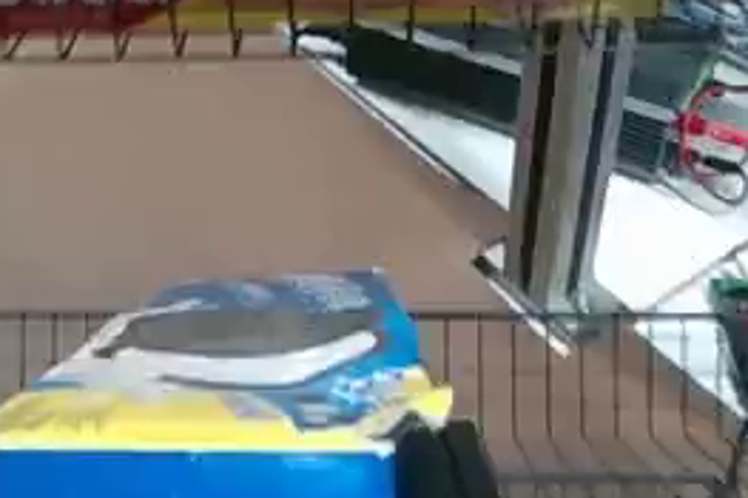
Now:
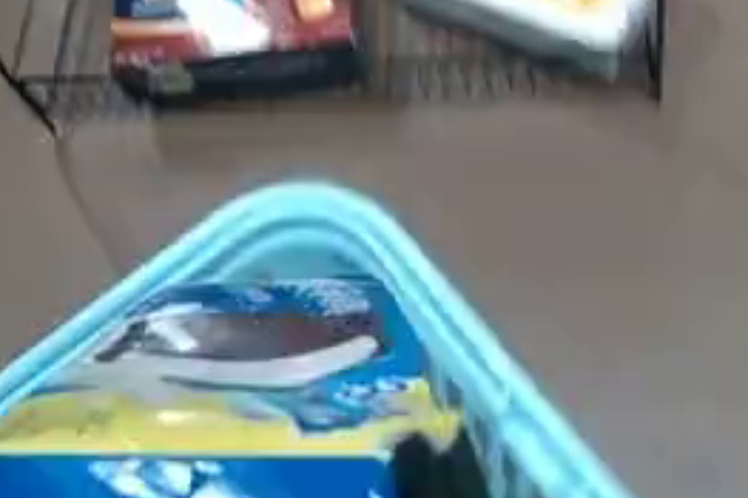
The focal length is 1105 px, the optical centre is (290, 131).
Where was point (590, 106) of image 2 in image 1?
out of view
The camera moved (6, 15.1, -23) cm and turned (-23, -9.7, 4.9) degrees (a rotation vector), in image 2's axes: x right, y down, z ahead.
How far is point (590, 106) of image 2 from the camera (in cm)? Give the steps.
Match in image 1: out of view, so can't triangulate
Estimated depth ≈ 67.9 cm
